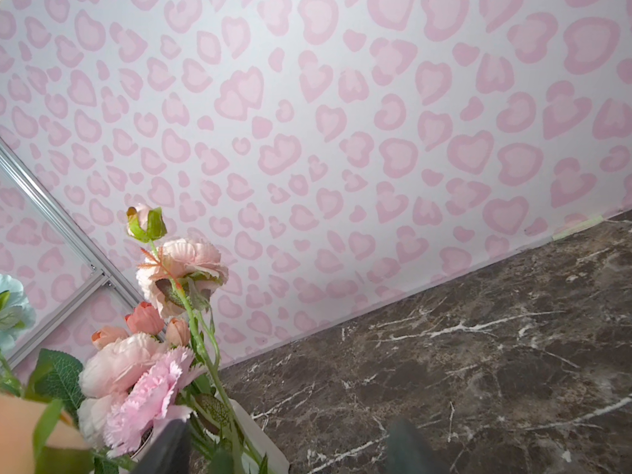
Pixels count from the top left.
- closer to camera: the spot at pixel (392, 138) or the spot at pixel (420, 415)?
- The spot at pixel (420, 415).
- How far is the spot at pixel (317, 92) from where the picture was taken? No need to be exact.
- 673 mm.
- Estimate the camera's range to the spot at pixel (521, 339). No need to be exact.
- 560 mm.
- am i right that the spot at pixel (303, 280) is further from camera than the spot at pixel (175, 71)
- Yes.
- Estimate the distance between the camera and the spot at pixel (584, 127). No need to be exact.
- 617 mm.
- For the log: distance between the spot at pixel (317, 92) and the spot at pixel (420, 415)? No need to be exact.
- 516 mm.
